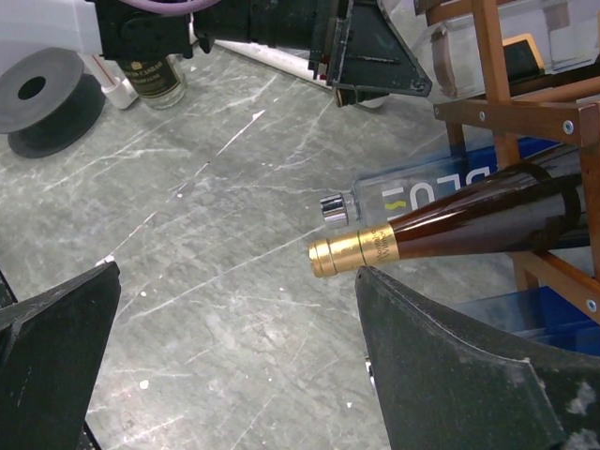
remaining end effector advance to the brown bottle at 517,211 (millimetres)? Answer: Looks like 97 millimeters.
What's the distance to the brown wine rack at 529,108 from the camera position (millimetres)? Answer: About 246 millimeters from the camera.
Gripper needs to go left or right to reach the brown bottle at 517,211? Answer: Looks like right.
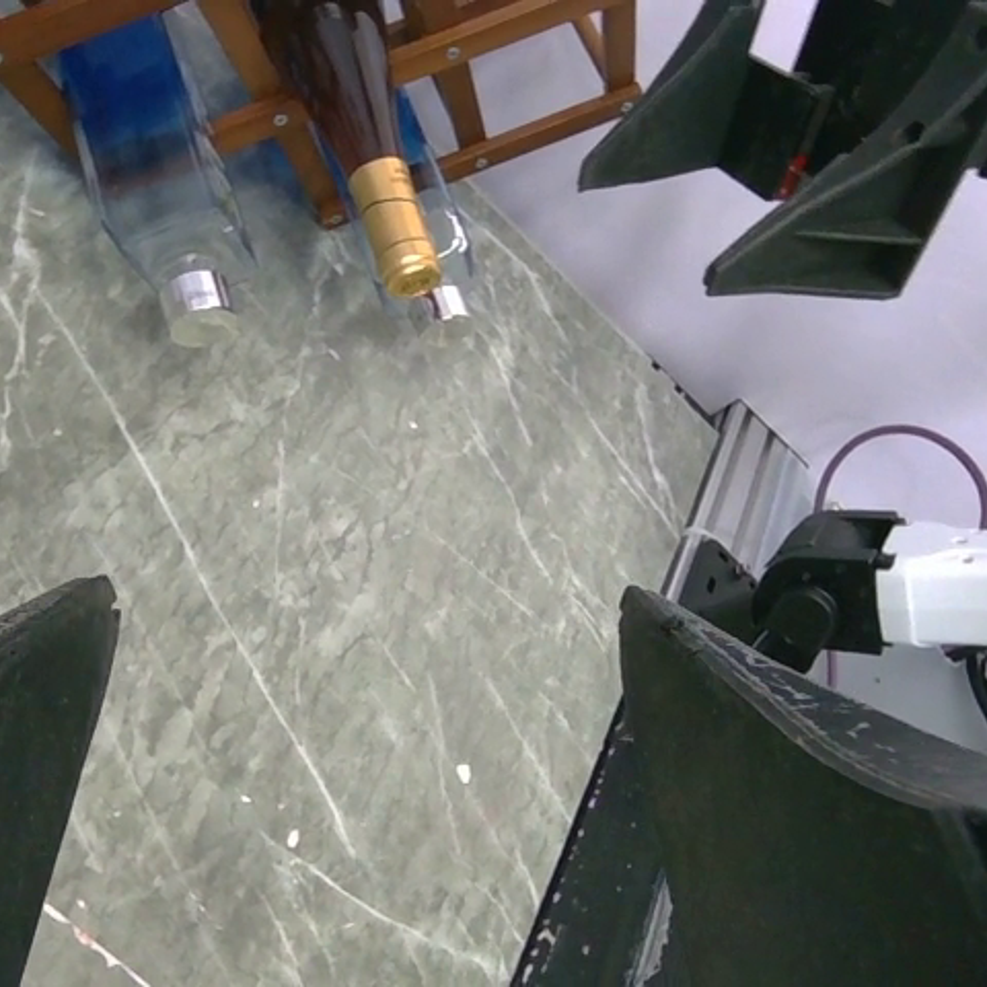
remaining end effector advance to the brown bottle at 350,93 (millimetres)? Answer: Looks like 344 millimeters.
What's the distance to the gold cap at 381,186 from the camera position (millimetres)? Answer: About 420 millimeters from the camera.
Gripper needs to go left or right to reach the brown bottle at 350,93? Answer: Looks like left.
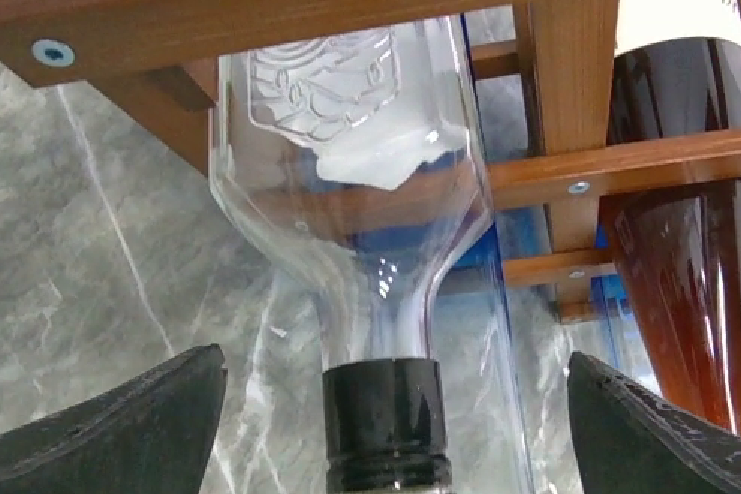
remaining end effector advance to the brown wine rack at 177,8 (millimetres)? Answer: Looks like 35 millimeters.
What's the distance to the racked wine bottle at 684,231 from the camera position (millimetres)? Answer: About 248 millimeters from the camera.
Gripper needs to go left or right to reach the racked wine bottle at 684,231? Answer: Looks like right.
